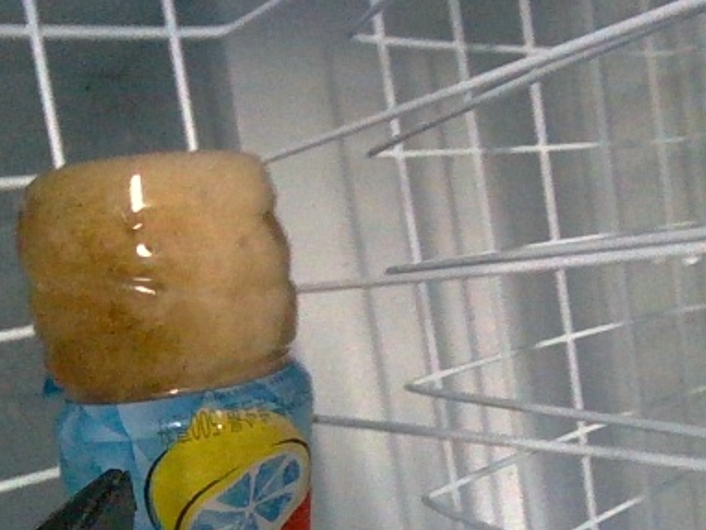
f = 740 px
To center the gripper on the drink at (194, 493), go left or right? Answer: Left.
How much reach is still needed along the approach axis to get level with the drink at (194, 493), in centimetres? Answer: Roughly 4 cm.
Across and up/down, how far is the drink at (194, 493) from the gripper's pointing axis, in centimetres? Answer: 4 cm to the left, then 3 cm down.
